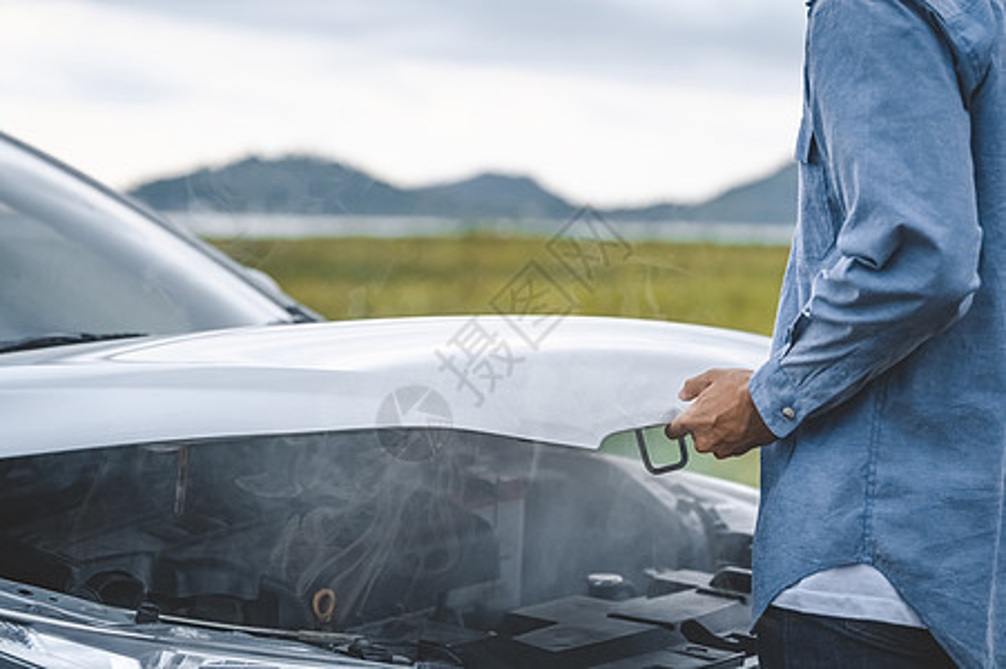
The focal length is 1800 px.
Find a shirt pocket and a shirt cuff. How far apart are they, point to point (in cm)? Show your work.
Shirt pocket: pixel (815, 201), depth ≈ 188.2 cm
Shirt cuff: pixel (775, 398), depth ≈ 186.4 cm
Offset in the image plane ≈ 20.9 cm
Depth offset = 188.2 − 186.4 = 1.8 cm
Distance = √(offset in the image plane² + depth offset²) = √(20.9² + 1.8²) = 21.0 cm
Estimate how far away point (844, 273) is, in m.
1.785
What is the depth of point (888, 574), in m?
1.805
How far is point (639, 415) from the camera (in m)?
2.327
